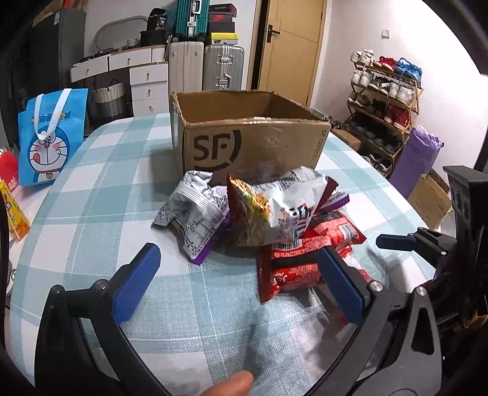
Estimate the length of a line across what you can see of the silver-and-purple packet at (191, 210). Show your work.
True span ≈ 7.7 cm
Opposite edges: (170, 195), (218, 229)
Apparent span = √((218 − 170)² + (229 − 195)²) = 59 px
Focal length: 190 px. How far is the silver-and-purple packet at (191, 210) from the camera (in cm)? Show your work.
Distance from the camera = focal length × true span ÷ apparent span = 190 × 7.7 ÷ 59 = 24.8 cm
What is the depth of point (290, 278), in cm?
19.4
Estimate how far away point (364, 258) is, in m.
0.255
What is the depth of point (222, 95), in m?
0.407
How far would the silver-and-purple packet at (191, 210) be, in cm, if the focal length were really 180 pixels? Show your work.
Distance from the camera = focal length × true span ÷ apparent span = 180 × 7.7 ÷ 59 = 23.5 cm
